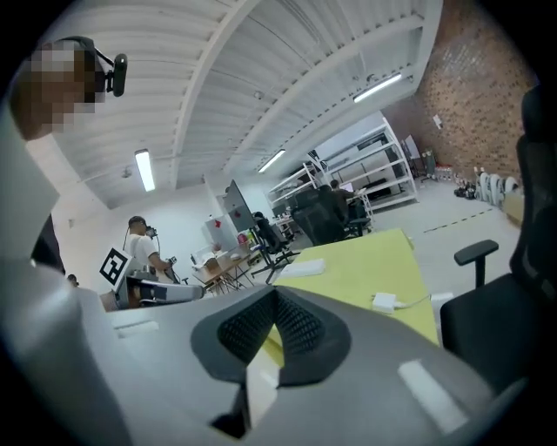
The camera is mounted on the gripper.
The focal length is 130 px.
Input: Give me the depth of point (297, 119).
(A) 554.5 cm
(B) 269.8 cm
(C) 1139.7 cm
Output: (B)
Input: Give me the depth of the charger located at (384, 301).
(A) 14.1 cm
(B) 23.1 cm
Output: (B)
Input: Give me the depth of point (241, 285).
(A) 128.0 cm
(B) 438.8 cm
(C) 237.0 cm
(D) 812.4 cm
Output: (C)
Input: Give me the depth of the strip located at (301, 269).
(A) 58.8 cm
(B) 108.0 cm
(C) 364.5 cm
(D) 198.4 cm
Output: (A)
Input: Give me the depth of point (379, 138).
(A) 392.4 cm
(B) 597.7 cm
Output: (A)
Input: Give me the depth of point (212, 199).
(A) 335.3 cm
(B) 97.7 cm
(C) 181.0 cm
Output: (A)
